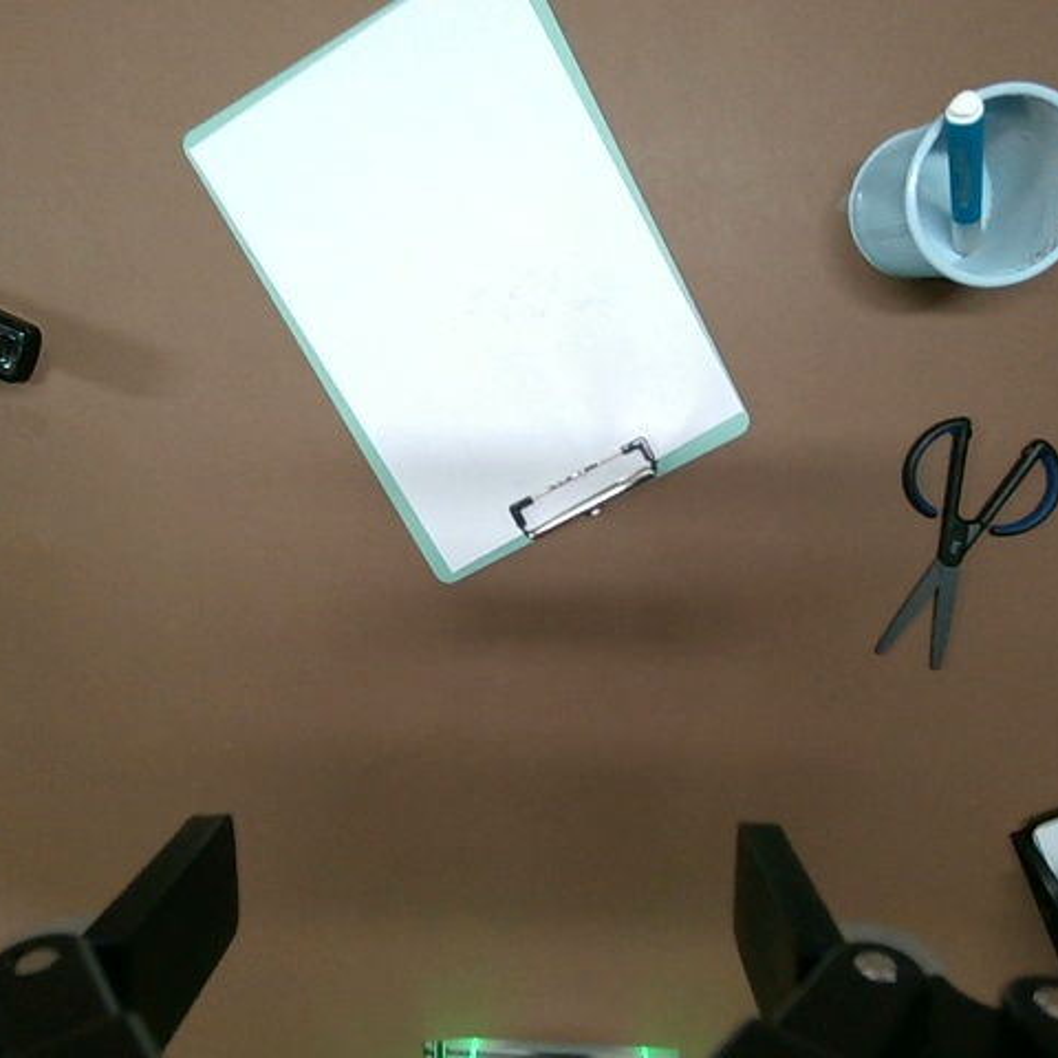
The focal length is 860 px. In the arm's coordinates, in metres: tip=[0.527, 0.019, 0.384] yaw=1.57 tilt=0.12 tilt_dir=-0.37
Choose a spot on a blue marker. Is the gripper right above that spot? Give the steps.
Blue marker: pixel (968, 109)
Where the gripper would land: (551, 491)
Error right in the picture ≈ 0.187 m
Error up in the picture ≈ 0.190 m
Picture right, in the arm's axes = (cos(yaw), sin(yaw)) = (cos(1.57), sin(1.57)) = (0.001, 1.000)
Picture up, in the arm's axes = (-sin(yaw), cos(yaw)) = (-1.000, 0.001)
Move = error right × picture right + error up × picture up = 0.187 × (0.001, 1.000) + 0.190 × (-1.000, 0.001) = (-0.190, 0.187) m
New position = tip + move = (0.527, 0.019) + (-0.190, 0.187) = (0.337, 0.206) m
Distance to move = √((-0.190)² + 0.187²) = 0.267 m
Lined up (within 0.02 m)? 0.267 ≥ 0.02, so no
